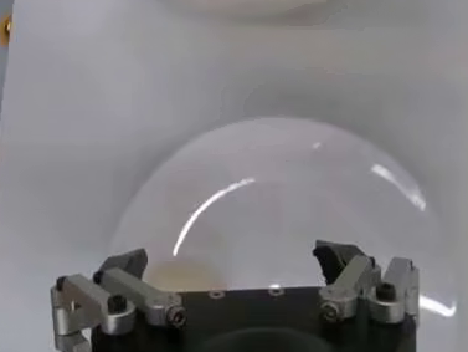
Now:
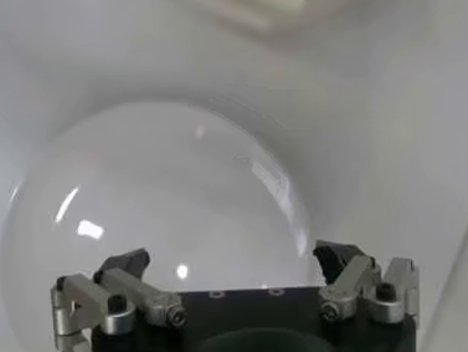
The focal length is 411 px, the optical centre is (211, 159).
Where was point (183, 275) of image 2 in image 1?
hidden
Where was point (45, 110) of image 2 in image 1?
[103, 183]
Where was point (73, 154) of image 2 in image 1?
[153, 219]
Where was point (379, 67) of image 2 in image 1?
out of view
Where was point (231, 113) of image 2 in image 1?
[298, 109]
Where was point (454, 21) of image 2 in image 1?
out of view
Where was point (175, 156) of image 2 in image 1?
[259, 177]
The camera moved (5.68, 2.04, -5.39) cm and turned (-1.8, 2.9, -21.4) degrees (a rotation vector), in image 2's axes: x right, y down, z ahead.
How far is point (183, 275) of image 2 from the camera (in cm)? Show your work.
Match in image 1: hidden, so can't triangulate
Depth ≈ 43.9 cm
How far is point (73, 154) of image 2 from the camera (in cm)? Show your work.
Match in image 1: (153, 219)
Lens distortion: small
Corrected for the turn = (153, 219) rotated by (1.8, -2.9, 21.4) degrees = (117, 177)
Parallax in x = 117 - 73 = 44 px
Pixels from centre = 117 - 211 = -94 px
Depth = (focal length * move right - pixels from centre * move ahead) / parallax = (411 * 5.68 - (-94) * (-5.39)) / 44 = (2334.48 - 506.66) / 44 = 1827.82 / 44 = 41.5 cm
